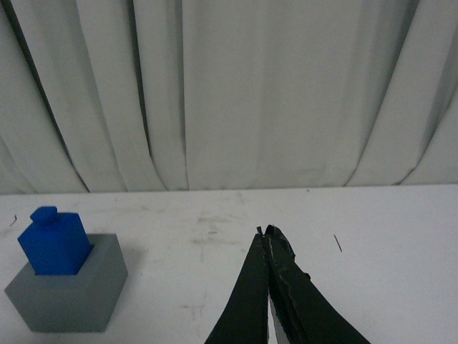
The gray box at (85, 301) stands 8.1 cm high.
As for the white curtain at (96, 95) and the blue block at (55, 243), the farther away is the white curtain.
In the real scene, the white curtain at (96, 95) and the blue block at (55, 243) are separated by 27.7 cm, point to point.
